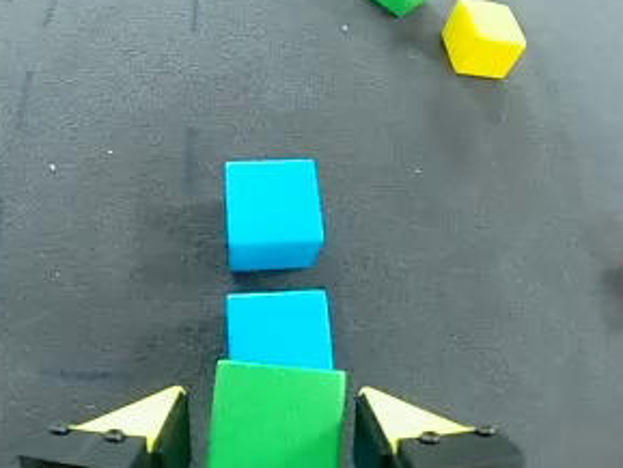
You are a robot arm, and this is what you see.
The scene depth at the yellow cube at 481,35 is 18.8 centimeters.
Comparing the green cube at 277,417 with the blue cube at 277,234, the nearer to the camera is the green cube.
The Euclidean distance from the blue cube at 277,234 to the green cube at 277,417 measures 6.4 centimeters.
Side to side, the width of the blue cube at 277,234 is about 3.0 centimeters.
